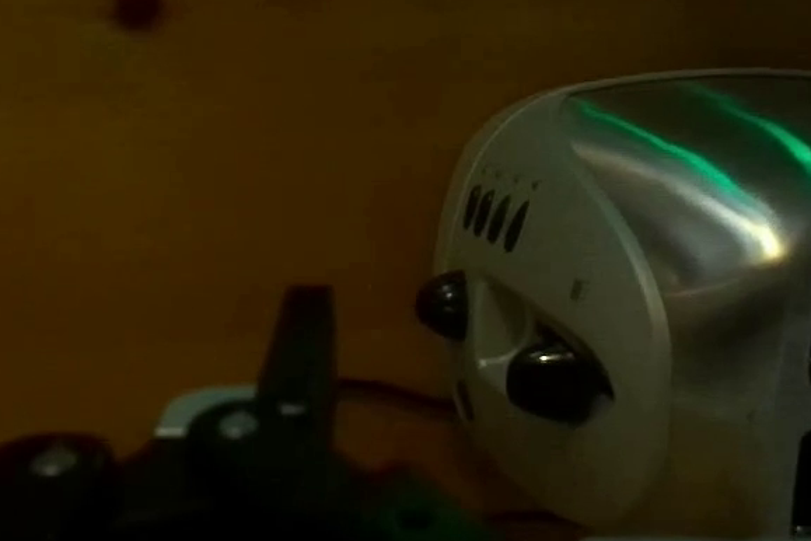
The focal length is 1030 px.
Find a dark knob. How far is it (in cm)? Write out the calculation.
Position in the image: (556, 381)
Edge pixels: (514, 357), (592, 406)
Size in pixels = √((592 - 514)² + (406 - 357)²) = 92 px
True size ≈ 2.4 cm
Depth = focal length · true size / size in pixels = 1030 · 2.4 / 92 = 26.9 cm
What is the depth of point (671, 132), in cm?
31.5
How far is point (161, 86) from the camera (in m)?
0.394
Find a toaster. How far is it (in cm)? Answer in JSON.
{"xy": [699, 213], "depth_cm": 27.3}
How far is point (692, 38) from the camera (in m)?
0.427
